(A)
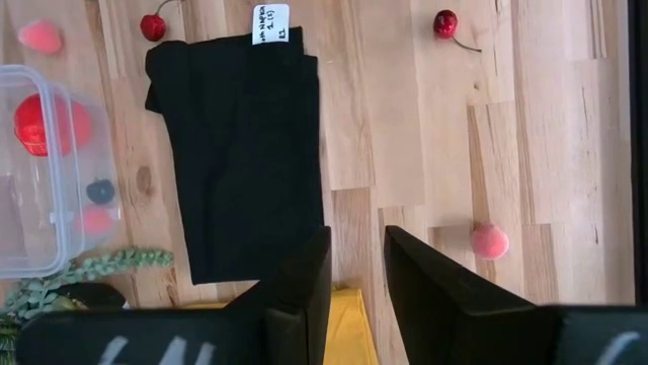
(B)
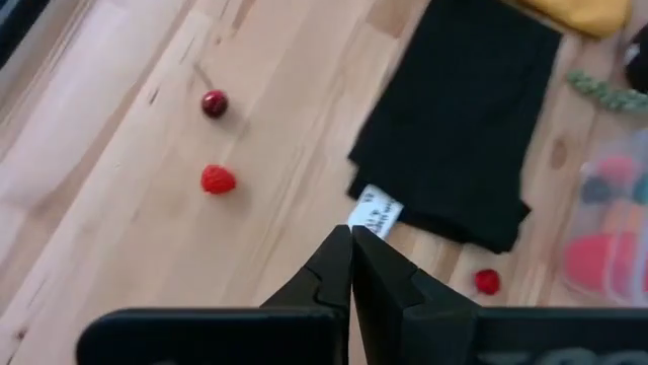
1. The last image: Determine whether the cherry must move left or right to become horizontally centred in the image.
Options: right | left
right
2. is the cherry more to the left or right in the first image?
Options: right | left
right
